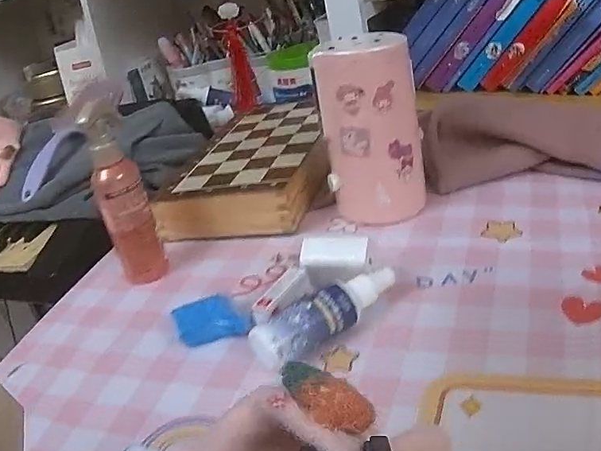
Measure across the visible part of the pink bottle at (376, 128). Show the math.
Real size ~ 8.2 cm
Edges: (326, 137), (417, 122)
Size in pixels = sqrt((417 - 326)**2 + (137 - 122)**2) = 92 px
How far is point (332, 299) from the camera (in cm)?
40.8
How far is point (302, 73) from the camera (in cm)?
74.9
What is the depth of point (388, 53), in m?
0.457
